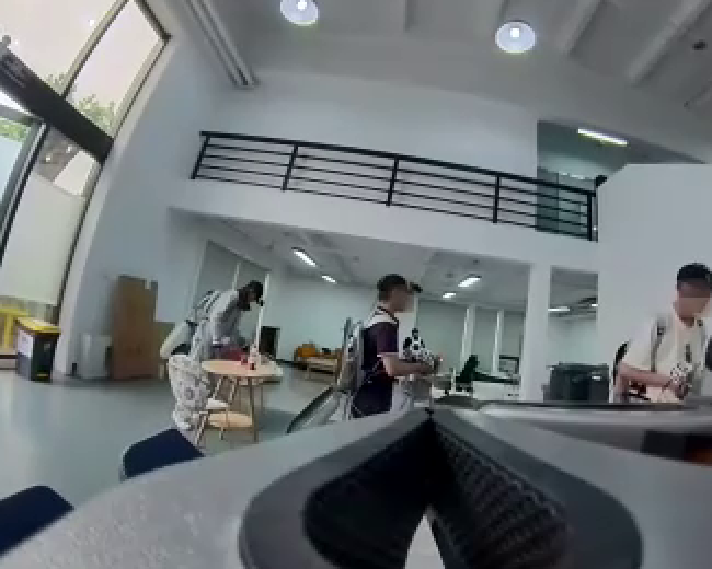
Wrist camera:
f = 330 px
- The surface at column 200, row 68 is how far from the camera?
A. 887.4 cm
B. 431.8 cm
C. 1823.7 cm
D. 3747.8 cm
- B.
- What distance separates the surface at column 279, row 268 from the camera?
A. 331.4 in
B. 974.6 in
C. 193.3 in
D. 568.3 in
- A.
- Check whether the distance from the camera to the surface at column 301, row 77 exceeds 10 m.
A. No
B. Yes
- A.
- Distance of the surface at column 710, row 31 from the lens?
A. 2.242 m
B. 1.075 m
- A.
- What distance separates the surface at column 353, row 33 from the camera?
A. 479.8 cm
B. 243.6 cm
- A.
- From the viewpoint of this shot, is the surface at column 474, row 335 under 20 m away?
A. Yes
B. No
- A.
